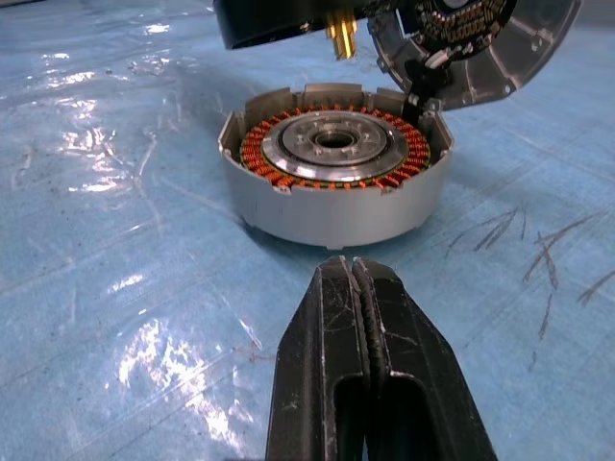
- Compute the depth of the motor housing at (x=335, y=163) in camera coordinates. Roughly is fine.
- 6 inches.
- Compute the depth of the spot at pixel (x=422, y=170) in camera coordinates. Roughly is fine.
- 6 inches.
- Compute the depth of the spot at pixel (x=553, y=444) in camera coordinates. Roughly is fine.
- 4 inches.
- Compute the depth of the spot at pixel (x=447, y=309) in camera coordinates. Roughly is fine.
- 5 inches.
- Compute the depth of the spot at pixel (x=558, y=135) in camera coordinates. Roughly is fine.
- 8 inches.
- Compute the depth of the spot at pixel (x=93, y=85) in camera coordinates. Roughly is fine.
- 12 inches.
